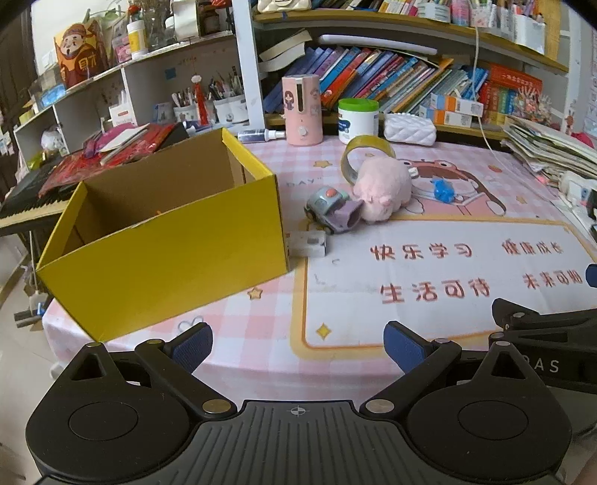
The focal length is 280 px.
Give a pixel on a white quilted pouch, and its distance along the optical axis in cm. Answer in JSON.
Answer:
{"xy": [409, 129], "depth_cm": 55.0}

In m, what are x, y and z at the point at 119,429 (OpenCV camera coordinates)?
(-0.040, 0.039, 0.044)

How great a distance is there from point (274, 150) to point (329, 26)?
1.300 ft

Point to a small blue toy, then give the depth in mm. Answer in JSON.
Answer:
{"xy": [442, 189], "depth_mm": 388}

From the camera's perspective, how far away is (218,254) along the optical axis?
246mm

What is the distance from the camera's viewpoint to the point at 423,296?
269 millimetres

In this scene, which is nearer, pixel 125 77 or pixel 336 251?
pixel 336 251

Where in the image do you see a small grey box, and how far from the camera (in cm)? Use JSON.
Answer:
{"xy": [308, 243], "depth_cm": 31.9}

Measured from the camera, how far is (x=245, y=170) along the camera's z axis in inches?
12.47

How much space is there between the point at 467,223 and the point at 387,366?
26.4 centimetres

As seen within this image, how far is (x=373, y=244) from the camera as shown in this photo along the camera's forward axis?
33.2 cm

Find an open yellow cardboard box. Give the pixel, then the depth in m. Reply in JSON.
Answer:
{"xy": [168, 246], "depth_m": 0.221}

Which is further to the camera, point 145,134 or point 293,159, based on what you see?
point 145,134

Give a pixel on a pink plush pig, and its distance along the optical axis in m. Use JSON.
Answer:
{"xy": [381, 185], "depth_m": 0.325}

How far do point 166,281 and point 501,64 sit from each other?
110.6 cm

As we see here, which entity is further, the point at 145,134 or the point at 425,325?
the point at 145,134

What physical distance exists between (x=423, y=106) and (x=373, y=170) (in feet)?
1.540

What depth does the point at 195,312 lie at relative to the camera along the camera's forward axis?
0.274 m

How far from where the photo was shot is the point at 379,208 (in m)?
0.330

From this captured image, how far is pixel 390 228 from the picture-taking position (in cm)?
35.5

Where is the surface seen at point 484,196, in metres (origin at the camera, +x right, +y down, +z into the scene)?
(0.330, -0.110, 0.411)

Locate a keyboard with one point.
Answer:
(22, 202)

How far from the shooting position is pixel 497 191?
0.425 m
